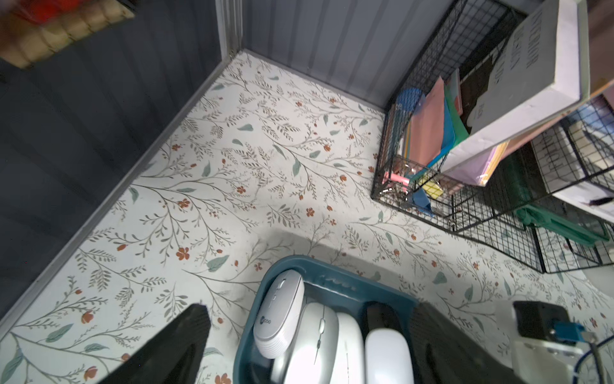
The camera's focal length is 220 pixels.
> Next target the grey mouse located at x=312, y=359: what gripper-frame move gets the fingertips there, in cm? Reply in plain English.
0.7cm right, 15.5cm down and 6.2cm forward to get there.
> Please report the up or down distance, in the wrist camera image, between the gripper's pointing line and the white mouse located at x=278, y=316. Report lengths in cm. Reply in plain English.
11.7cm down in the tool frame.
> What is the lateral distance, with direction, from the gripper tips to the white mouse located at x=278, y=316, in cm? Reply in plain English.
Something like 2.8cm left.
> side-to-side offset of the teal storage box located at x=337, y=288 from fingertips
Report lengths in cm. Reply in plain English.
4.8cm right, approximately.
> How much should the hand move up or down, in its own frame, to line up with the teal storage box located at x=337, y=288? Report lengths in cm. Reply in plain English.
The up/down move of the end effector in its own frame that lines it up with the teal storage box located at x=337, y=288 is 17.8cm down.
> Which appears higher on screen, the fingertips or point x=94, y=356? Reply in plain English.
The fingertips are higher in the frame.
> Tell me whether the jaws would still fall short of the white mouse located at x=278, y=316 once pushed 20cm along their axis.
Nope
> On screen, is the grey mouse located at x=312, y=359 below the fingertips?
Yep.
